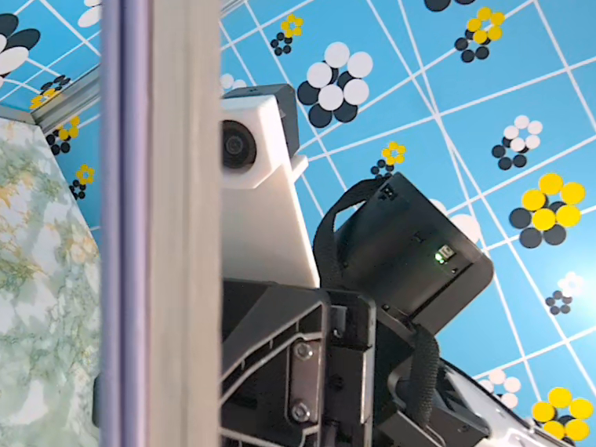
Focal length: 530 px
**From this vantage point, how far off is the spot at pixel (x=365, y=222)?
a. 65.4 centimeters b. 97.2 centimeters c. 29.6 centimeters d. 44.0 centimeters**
c. 29.6 centimeters

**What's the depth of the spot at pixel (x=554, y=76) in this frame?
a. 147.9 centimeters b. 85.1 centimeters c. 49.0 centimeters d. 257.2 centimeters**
b. 85.1 centimeters

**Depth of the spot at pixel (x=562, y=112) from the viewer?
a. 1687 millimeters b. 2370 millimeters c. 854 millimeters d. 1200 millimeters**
c. 854 millimeters

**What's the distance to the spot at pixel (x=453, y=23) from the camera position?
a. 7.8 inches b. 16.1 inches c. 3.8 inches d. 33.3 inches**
d. 33.3 inches

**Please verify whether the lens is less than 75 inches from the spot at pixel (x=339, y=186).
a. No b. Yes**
b. Yes

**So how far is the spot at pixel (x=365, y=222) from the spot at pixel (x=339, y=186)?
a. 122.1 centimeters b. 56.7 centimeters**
b. 56.7 centimeters

